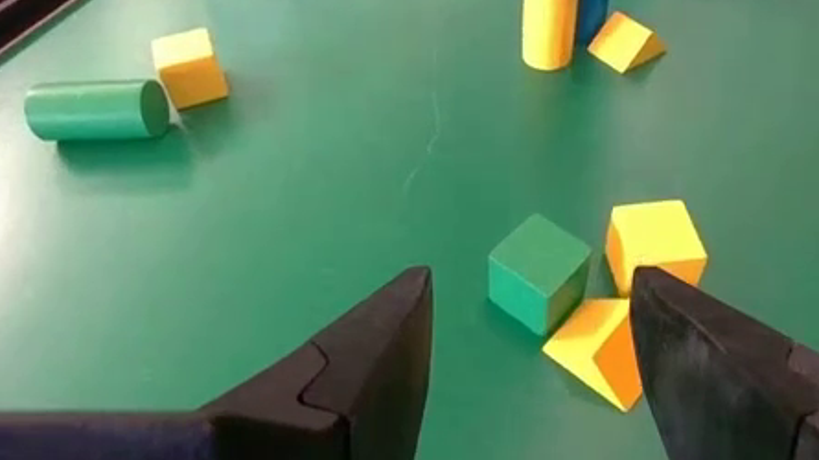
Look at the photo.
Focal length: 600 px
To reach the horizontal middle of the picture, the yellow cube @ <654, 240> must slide left.
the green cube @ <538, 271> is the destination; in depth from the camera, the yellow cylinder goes closer
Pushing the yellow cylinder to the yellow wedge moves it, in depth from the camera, closer
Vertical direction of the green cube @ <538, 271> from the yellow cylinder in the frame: down
